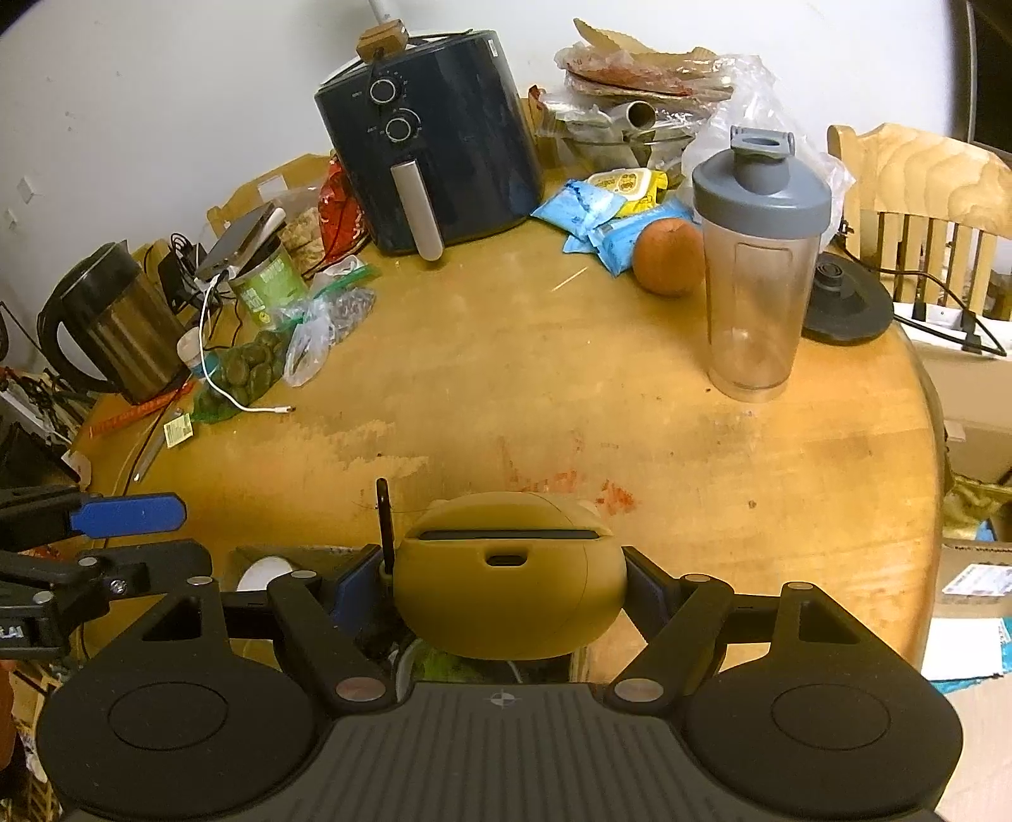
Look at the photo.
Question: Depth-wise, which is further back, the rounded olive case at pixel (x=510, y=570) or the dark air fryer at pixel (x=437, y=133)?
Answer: My answer is the dark air fryer.

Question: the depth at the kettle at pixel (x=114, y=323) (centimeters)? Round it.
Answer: About 52 cm.

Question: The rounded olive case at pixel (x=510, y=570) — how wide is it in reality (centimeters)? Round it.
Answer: The rounded olive case at pixel (x=510, y=570): about 6 cm.

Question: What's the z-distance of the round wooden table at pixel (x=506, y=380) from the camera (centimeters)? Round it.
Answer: It's about 42 cm away.

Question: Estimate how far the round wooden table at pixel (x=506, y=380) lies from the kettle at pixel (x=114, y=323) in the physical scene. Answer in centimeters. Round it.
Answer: About 60 cm, straight-line.

